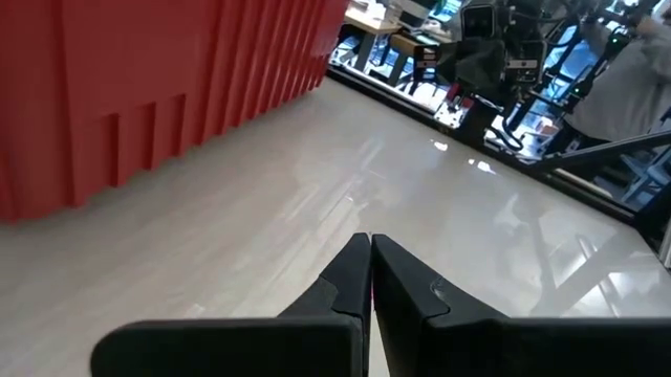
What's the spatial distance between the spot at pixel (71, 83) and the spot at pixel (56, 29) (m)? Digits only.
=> 0.028
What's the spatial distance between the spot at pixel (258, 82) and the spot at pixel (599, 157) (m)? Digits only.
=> 0.656
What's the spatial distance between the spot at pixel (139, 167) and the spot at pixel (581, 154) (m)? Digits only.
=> 0.745
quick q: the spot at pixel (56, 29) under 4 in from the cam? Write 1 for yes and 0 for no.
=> 0
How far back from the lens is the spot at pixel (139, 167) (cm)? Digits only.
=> 27.2
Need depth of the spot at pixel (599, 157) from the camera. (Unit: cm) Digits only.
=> 65.2
